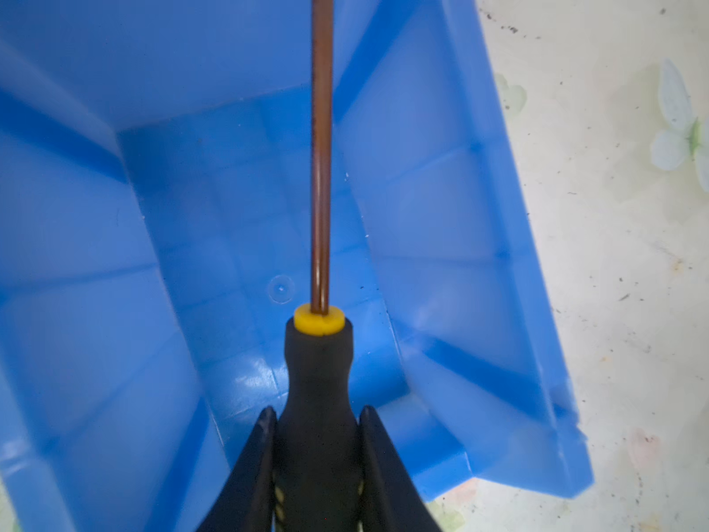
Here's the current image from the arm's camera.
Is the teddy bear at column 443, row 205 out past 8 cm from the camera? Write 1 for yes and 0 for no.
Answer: teddy bear not found
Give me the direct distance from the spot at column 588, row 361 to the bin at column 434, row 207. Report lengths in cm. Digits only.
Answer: 23.2
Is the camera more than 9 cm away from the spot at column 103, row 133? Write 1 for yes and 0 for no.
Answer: 1
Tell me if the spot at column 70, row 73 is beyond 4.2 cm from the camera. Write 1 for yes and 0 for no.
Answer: 1
